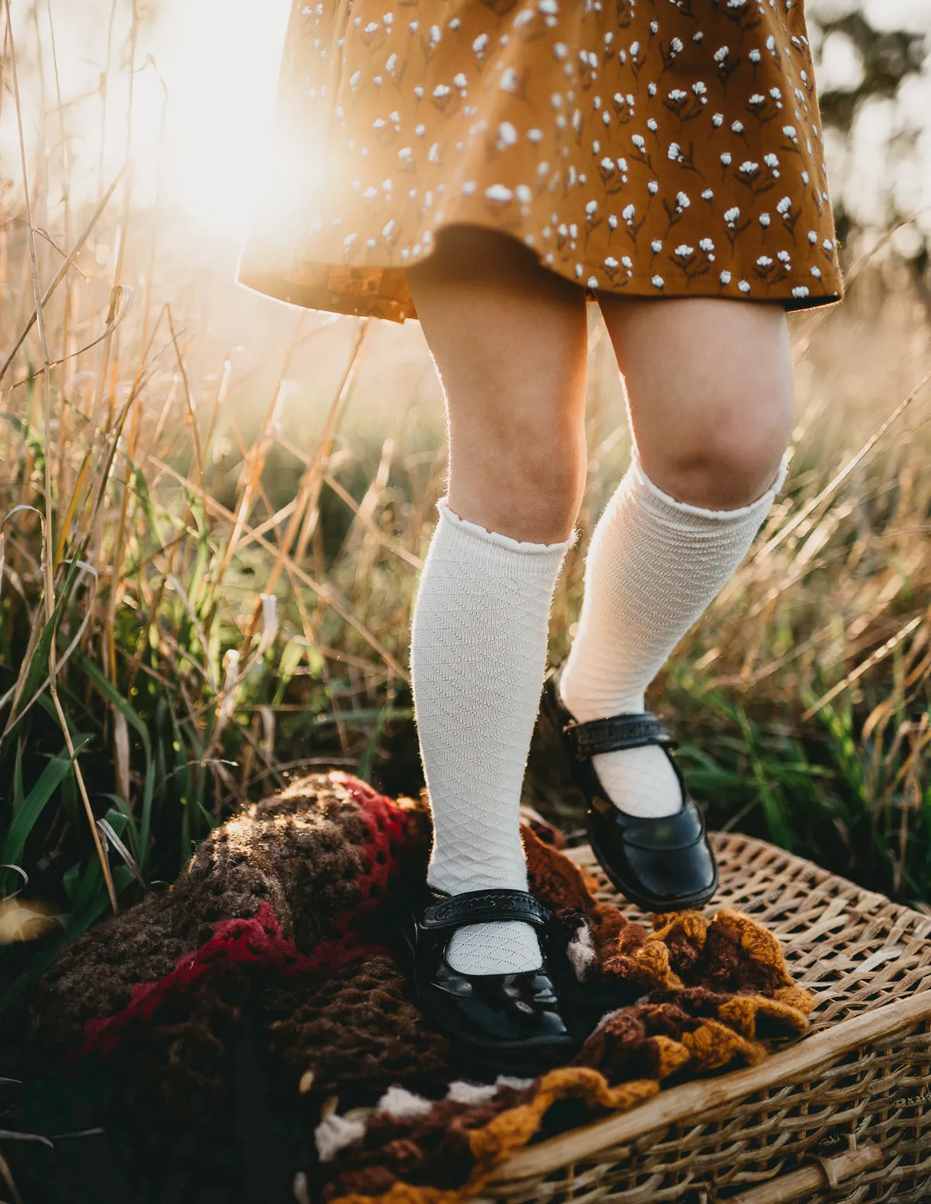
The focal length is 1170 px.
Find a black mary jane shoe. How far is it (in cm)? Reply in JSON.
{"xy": [621, 835], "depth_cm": 67.1}
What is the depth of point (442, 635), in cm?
57.2
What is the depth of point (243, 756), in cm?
76.1
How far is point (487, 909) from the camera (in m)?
0.566
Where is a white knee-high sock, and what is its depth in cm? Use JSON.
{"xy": [479, 715], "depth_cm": 56.9}
